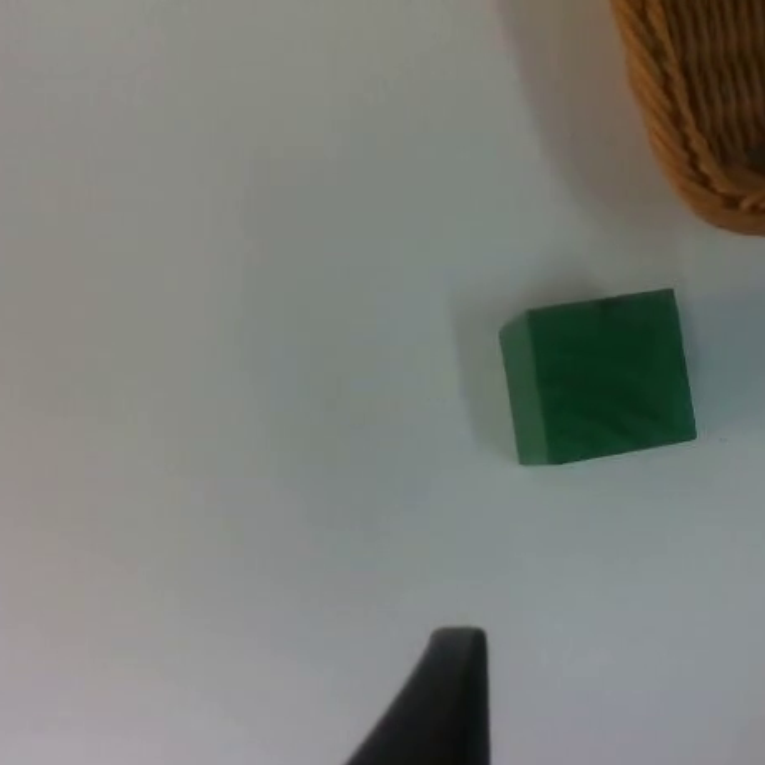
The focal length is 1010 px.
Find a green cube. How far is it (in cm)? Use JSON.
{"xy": [601, 375], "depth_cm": 31.2}
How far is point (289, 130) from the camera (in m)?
0.35
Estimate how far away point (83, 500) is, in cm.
33.0
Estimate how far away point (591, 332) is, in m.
0.31
